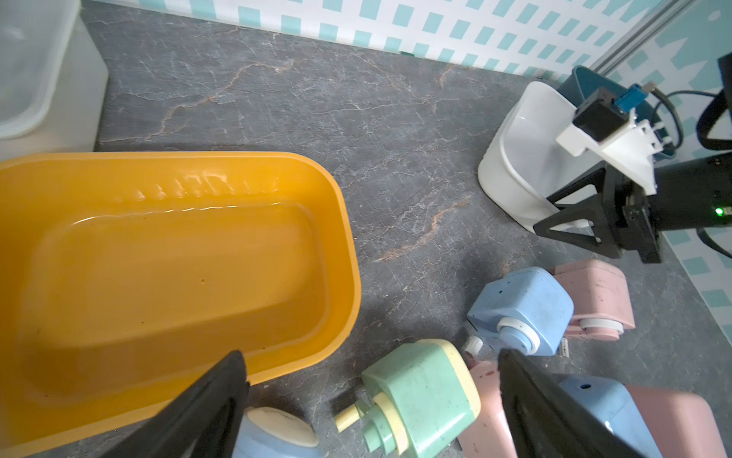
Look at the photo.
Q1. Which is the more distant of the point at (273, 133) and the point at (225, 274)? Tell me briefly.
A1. I think the point at (273, 133).

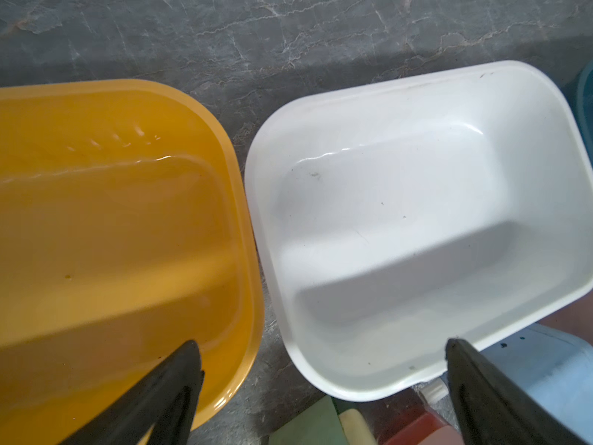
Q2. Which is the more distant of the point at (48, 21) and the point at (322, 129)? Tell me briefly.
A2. I think the point at (48, 21).

